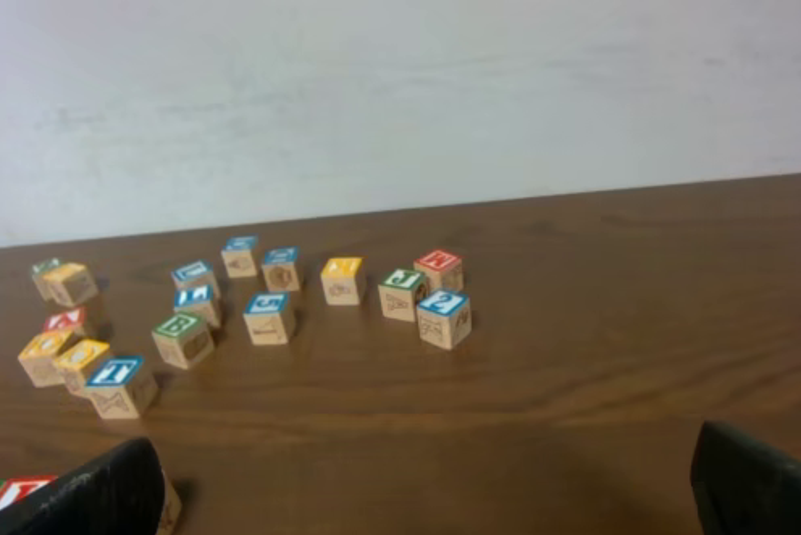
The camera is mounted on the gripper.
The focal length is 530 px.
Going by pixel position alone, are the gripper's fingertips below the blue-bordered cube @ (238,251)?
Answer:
Yes.
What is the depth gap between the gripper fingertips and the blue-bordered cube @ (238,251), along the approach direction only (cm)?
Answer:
Around 40.0cm forward.
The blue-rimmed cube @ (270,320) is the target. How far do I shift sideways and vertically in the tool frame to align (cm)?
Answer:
Move 11.3cm left and 11.9cm down.
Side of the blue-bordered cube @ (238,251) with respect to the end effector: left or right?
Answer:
Left, judging by the image.
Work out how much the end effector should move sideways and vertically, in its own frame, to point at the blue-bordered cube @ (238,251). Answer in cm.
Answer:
You'd move 17.3cm left and 10.6cm down.
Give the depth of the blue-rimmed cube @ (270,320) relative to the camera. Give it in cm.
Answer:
That's 40.4cm.
